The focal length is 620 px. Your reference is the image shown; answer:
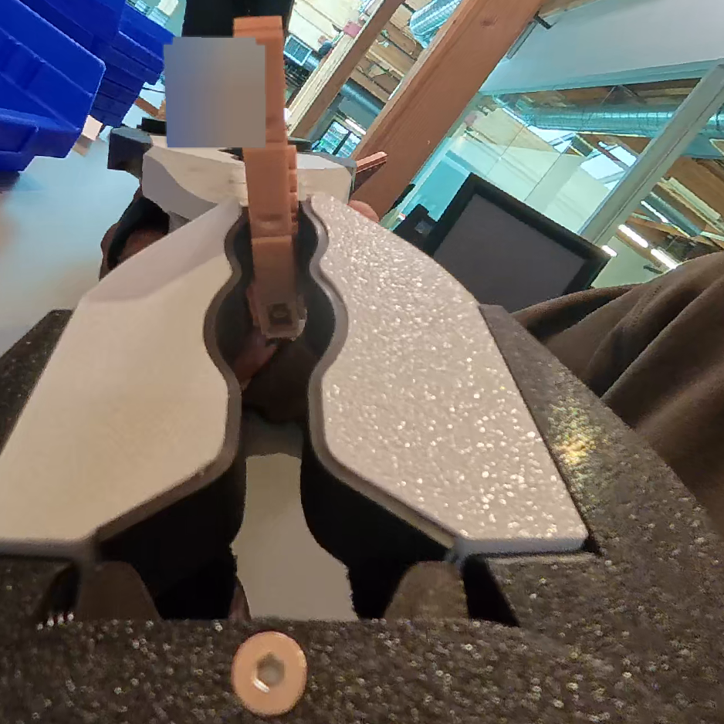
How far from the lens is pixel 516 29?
1.731m

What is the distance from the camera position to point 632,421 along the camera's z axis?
14.16 inches

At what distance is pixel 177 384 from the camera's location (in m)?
0.081

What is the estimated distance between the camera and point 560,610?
2.60 inches

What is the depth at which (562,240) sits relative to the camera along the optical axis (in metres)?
1.000

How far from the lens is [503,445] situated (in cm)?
7.9
